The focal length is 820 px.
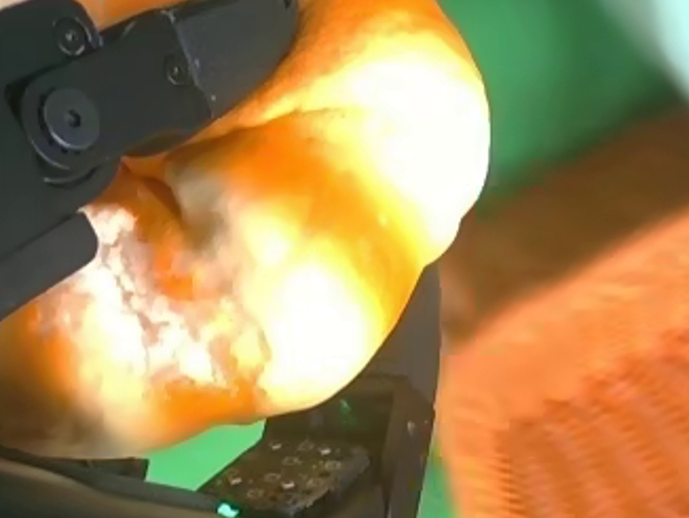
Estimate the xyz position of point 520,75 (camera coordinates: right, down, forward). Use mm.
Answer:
(61, -63, 302)

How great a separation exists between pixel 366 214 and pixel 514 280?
0.181 meters

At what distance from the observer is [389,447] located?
0.372ft

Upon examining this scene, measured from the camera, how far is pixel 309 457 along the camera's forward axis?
0.110m

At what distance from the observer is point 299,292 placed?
93 mm

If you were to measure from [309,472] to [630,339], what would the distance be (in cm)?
32.5

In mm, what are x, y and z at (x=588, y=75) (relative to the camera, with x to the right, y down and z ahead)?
(88, -66, 316)

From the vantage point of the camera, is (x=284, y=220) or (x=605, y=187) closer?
(x=284, y=220)

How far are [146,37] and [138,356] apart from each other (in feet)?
0.112

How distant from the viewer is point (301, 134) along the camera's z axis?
0.324 feet

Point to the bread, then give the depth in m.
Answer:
[273, 208], 0.093 m

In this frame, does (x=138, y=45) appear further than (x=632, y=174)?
No

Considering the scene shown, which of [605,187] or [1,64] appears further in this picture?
[605,187]

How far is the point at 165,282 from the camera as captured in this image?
93mm

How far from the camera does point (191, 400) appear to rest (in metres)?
0.095

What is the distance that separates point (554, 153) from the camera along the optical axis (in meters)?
0.328

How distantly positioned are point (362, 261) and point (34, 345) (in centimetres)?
3.9

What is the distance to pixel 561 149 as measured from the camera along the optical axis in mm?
328
